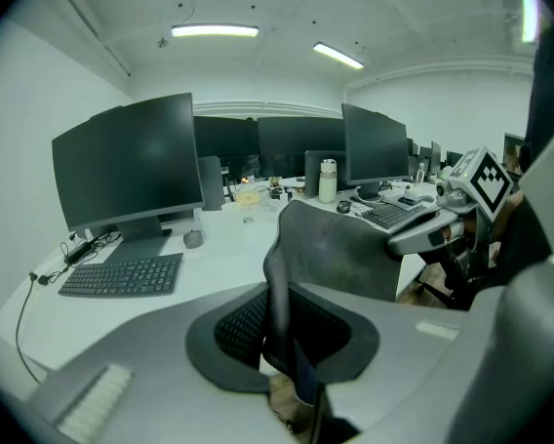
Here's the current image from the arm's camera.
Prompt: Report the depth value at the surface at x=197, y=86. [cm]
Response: 201.7 centimeters

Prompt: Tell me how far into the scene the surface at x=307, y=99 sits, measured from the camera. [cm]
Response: 277.0 centimeters

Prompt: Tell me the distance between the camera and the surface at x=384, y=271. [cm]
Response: 16.9 centimeters

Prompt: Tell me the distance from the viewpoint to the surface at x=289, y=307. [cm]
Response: 10.6 centimeters

